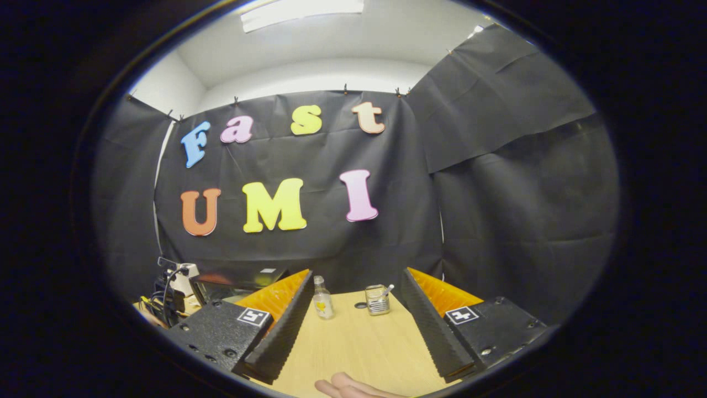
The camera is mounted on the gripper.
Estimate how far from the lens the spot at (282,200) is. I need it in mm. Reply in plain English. The camera is 875 mm from the spot at (282,200).
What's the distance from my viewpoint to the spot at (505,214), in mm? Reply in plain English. Somewhere near 507 mm.
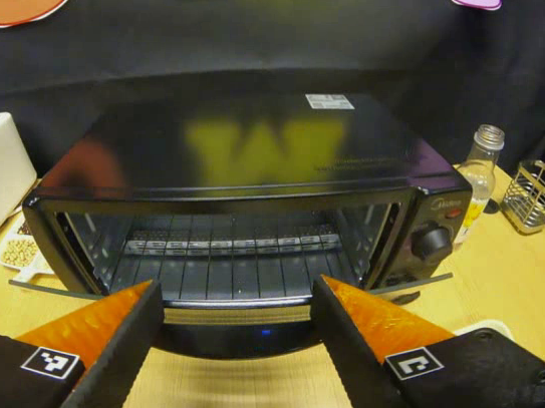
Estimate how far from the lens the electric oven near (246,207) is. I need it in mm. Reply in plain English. The camera is 187 mm from the electric oven near (246,207).
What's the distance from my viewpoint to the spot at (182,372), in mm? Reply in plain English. Somewhere near 258 mm.
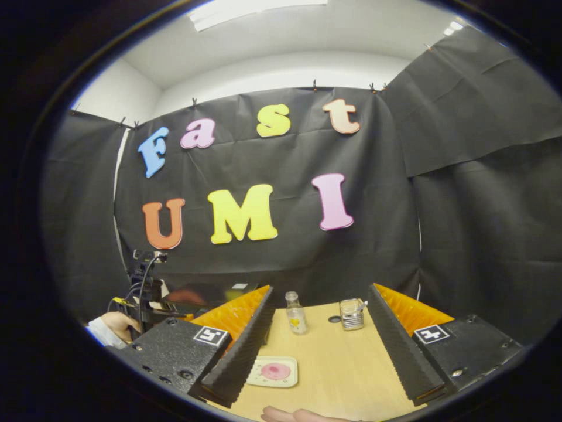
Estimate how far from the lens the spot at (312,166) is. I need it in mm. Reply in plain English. The camera is 916 mm from the spot at (312,166).
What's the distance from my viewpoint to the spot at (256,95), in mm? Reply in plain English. Somewhere near 998 mm.
